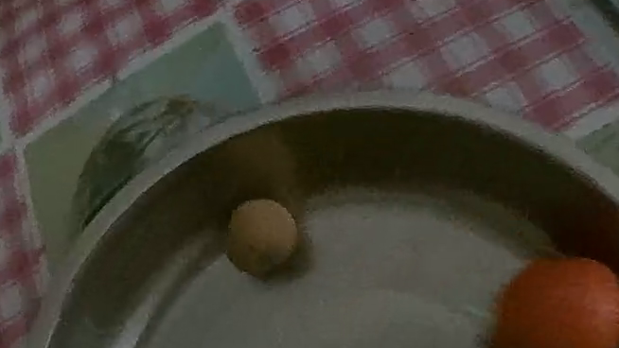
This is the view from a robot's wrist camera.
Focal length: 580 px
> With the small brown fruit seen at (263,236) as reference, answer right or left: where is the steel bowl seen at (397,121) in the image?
Right
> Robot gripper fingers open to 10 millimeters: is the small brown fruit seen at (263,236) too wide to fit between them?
Yes
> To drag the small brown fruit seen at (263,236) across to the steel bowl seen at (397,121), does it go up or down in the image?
Up
